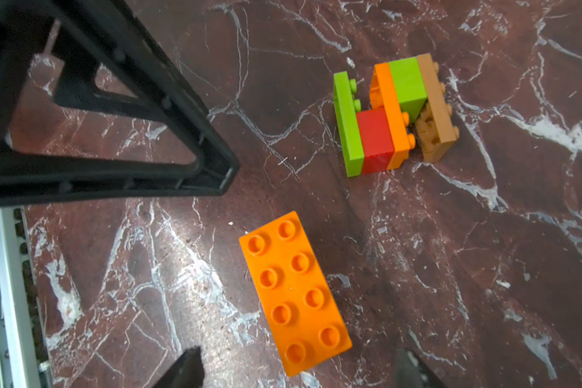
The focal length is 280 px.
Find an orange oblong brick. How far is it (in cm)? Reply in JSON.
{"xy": [295, 296], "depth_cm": 12.8}
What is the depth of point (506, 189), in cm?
19.5
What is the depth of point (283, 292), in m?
0.130
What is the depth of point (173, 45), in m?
0.265
